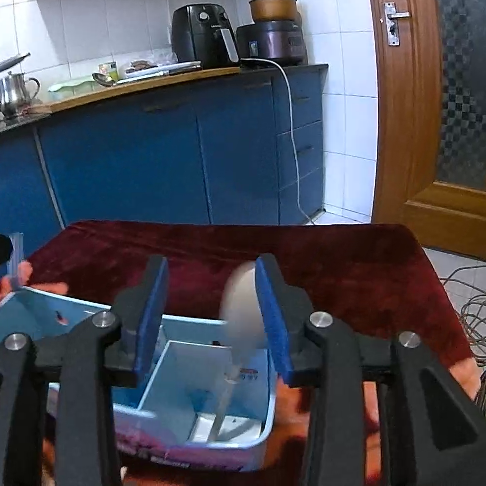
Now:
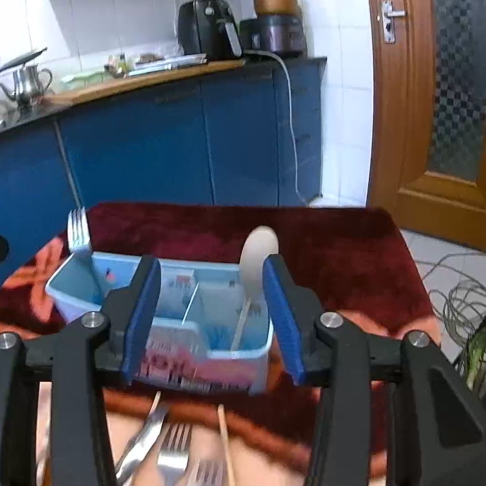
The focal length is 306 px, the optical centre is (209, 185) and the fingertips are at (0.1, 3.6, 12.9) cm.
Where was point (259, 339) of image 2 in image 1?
[255, 406]
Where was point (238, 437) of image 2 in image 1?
out of view
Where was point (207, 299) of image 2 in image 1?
[182, 359]
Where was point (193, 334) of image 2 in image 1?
[157, 423]
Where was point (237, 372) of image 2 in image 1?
[223, 457]
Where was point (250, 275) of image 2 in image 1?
[241, 325]
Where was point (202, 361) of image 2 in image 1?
[174, 448]
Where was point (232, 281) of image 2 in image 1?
[215, 341]
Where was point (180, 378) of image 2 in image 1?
[149, 455]
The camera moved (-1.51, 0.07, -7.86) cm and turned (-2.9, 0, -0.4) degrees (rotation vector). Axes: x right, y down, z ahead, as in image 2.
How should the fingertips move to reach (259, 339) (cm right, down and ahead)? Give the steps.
In image 1: (255, 406)
Lens distortion: too large to triangulate
Depth by eye ~ 25.6 cm
Right of the camera ~ 4.7 cm
Down from the camera ~ 14.4 cm
From the fingertips = (right, down, depth) - fingertips = (4.7, 14.4, 25.6) - (0.1, 3.6, 12.9) = (4.6, 10.8, 12.7) cm
Is that point where the fingertips would close? no
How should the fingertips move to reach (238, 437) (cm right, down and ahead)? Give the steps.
In image 1: out of view, so can't triangulate
Depth by eye ~ 18.5 cm
Right of the camera ~ 2.4 cm
Down from the camera ~ 20.6 cm
From the fingertips = (right, down, depth) - fingertips = (2.4, 20.6, 18.5) - (0.1, 3.6, 12.9) = (2.3, 17.0, 5.6) cm
Is that point where the fingertips would close? no
